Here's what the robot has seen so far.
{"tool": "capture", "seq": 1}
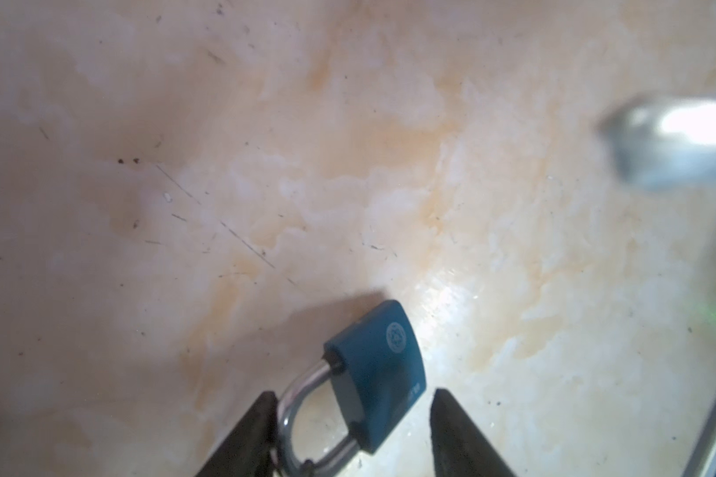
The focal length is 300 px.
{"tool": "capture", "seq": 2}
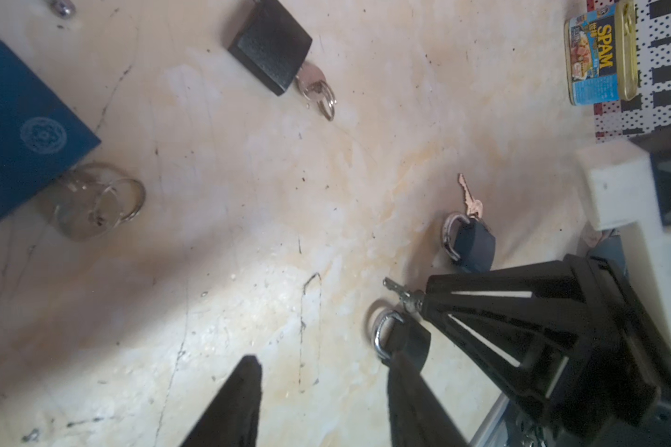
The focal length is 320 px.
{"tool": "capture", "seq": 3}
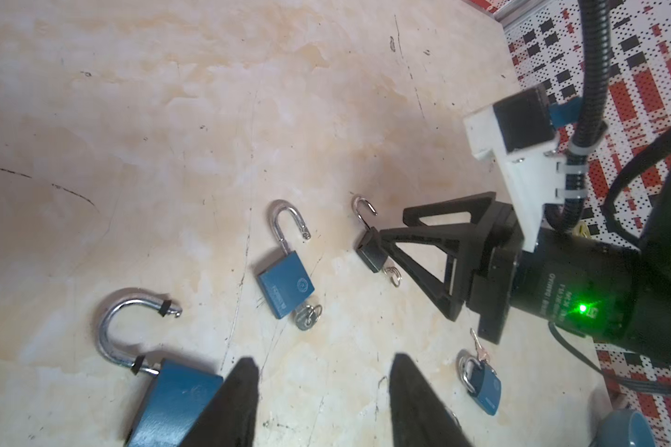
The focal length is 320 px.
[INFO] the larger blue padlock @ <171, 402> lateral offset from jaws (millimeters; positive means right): -86
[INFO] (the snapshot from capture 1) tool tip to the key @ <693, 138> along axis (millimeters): 93
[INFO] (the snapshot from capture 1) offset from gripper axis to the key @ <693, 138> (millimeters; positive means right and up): +174, +63
